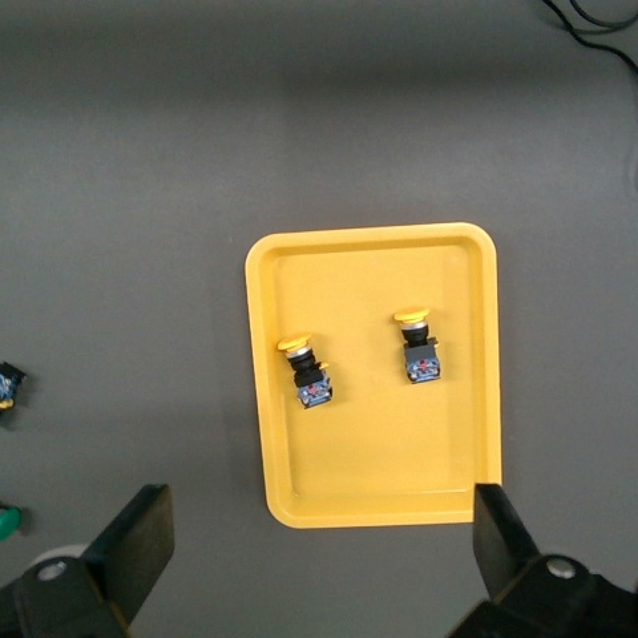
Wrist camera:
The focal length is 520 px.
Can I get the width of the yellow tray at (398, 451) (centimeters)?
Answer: Approximately 26.5 centimeters
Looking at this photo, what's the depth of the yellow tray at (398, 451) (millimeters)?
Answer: Approximately 600 millimeters
